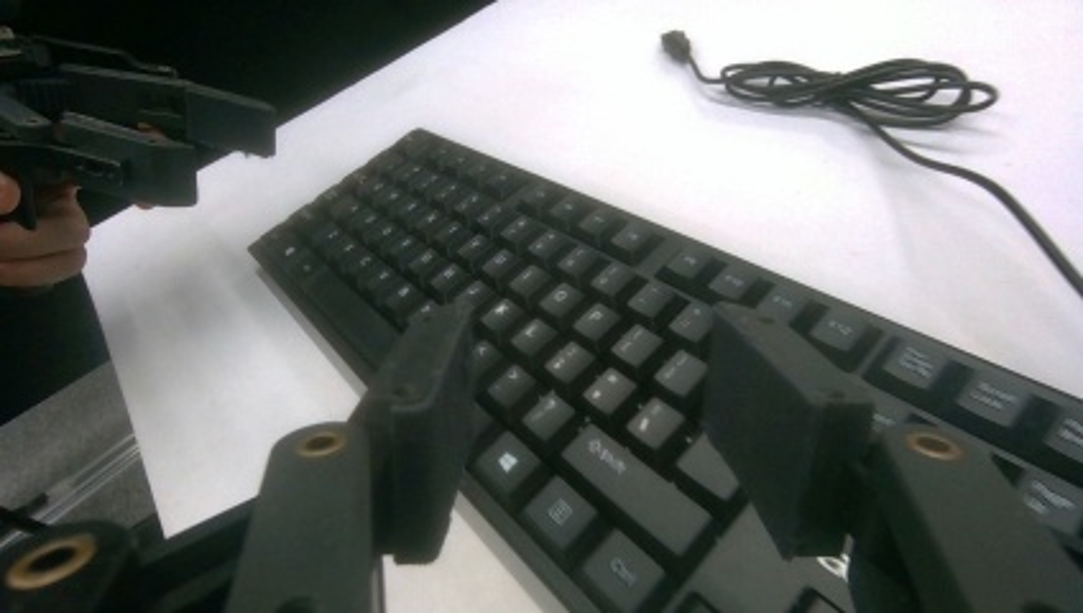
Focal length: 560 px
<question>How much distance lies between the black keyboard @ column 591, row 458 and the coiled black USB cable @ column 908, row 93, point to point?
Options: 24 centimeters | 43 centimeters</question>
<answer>24 centimeters</answer>
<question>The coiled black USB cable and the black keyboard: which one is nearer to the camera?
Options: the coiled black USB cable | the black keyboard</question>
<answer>the black keyboard</answer>
